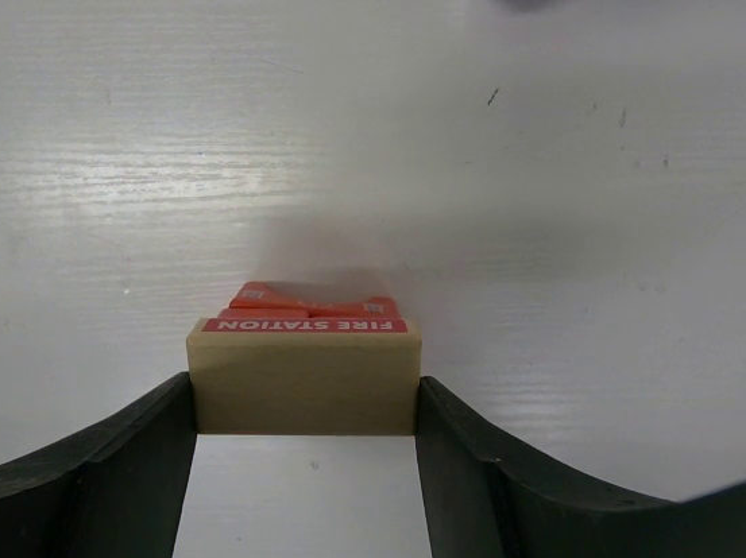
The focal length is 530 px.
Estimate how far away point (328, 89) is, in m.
0.187
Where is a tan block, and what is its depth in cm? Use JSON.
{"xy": [319, 383], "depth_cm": 13.9}
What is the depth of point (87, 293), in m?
0.211
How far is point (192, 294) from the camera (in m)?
0.210
